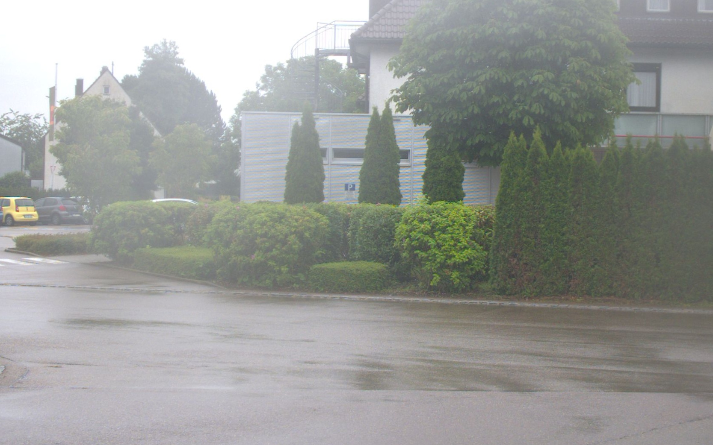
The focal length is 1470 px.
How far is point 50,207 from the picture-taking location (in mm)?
73928

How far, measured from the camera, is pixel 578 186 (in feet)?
87.8

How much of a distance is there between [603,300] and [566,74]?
602 centimetres

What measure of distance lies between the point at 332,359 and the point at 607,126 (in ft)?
59.7

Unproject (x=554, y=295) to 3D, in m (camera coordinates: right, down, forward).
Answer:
(3.63, 1.33, 26.88)

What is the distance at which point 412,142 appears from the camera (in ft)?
140

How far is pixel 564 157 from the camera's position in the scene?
26837 millimetres

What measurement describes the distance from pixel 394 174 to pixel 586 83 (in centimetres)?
1010

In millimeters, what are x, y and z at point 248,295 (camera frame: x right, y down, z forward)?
(-2011, 1358, 27240)

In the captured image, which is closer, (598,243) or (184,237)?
(598,243)

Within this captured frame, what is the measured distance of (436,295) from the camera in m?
27.6

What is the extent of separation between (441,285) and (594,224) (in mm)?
3184

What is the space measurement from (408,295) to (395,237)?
6.80 ft

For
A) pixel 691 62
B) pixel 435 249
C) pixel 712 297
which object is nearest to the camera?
pixel 712 297

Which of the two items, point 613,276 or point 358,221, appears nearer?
point 613,276

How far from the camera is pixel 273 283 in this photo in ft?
94.6

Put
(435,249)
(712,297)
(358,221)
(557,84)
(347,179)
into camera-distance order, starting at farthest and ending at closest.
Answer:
(347,179), (358,221), (557,84), (435,249), (712,297)

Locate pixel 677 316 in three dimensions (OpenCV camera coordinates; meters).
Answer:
(5.71, 1.66, 26.15)

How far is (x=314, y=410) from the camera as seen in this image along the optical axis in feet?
36.3

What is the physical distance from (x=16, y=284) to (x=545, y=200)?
10.5m

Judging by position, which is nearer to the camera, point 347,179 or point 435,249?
point 435,249

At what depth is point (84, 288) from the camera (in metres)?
28.5

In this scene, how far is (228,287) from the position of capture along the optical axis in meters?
29.0
